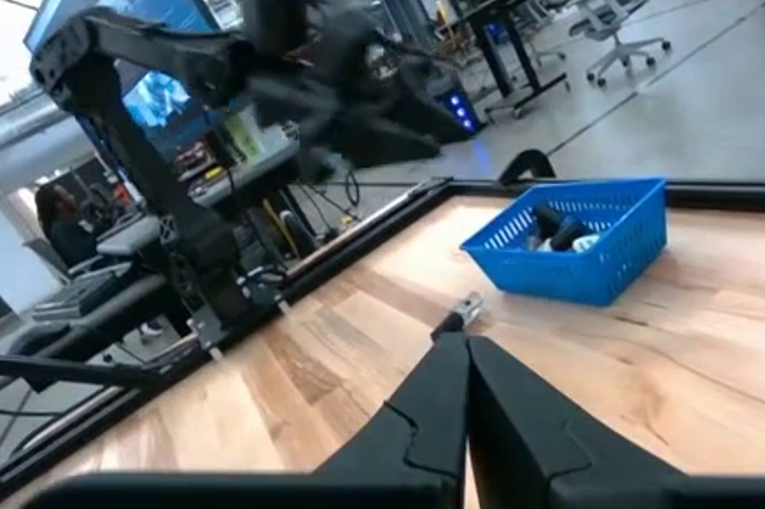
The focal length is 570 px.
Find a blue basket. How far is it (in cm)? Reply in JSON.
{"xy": [589, 277], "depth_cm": 42.7}
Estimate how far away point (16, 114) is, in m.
4.168
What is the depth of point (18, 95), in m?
4.128
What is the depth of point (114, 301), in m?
1.124
